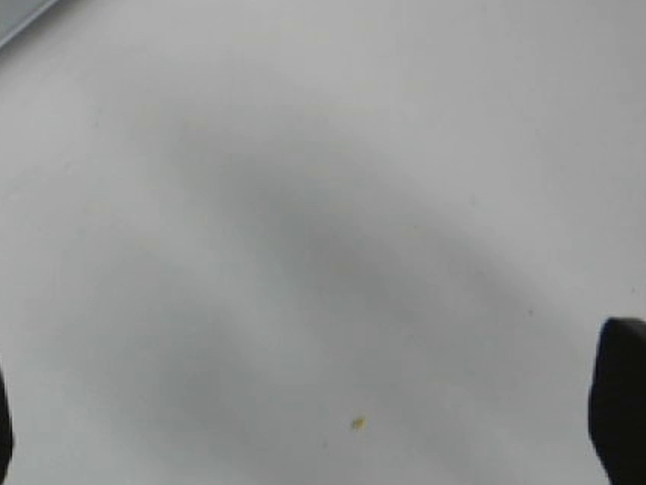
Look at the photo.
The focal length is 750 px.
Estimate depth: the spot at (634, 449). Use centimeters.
11.2 cm from the camera.
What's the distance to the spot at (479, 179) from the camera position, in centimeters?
The spot at (479, 179) sits about 27.7 cm away.
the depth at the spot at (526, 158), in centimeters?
That's 27.9 cm.
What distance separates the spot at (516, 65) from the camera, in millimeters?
Estimated at 287 mm.
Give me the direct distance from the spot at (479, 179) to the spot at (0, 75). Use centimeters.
Close to 18.6 cm.
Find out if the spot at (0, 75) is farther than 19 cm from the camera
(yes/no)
yes
